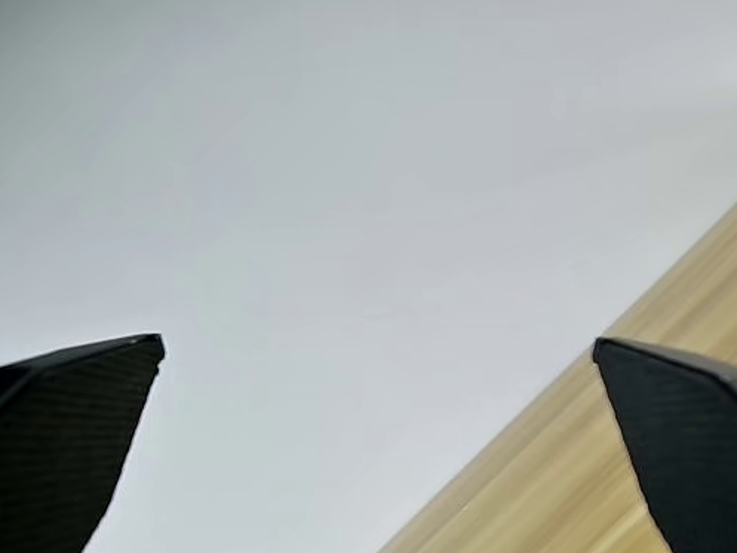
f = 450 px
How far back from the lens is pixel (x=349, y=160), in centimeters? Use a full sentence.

The distance between the lens and pixel (x=349, y=160) is 64.7 centimeters.

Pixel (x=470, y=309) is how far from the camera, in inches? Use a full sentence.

Seen from the camera, pixel (x=470, y=309) lies at a depth of 25.0 inches.

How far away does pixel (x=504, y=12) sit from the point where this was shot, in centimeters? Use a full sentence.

The camera sees pixel (x=504, y=12) at a depth of 65.4 centimeters.

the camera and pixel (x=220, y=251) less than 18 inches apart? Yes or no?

no

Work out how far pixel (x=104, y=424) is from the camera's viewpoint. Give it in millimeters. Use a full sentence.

From the viewpoint of this photo, pixel (x=104, y=424) is 77 millimeters away.

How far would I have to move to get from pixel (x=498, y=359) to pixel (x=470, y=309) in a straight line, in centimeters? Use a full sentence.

The distance of pixel (x=498, y=359) from pixel (x=470, y=309) is about 8.1 centimeters.

